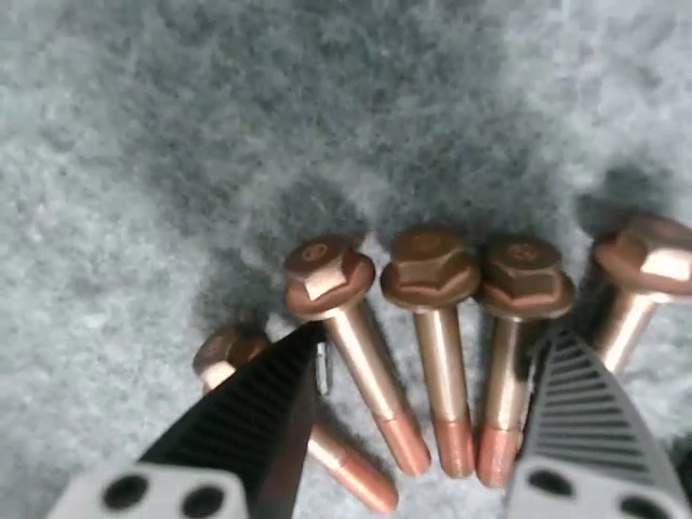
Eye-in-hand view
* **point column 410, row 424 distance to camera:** 12.3 cm
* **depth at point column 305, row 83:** 8.7 cm
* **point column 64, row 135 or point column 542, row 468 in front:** point column 542, row 468
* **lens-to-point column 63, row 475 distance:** 15.8 cm
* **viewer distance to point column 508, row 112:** 8.6 cm
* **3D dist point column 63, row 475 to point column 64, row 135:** 11.8 cm
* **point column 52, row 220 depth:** 10.6 cm
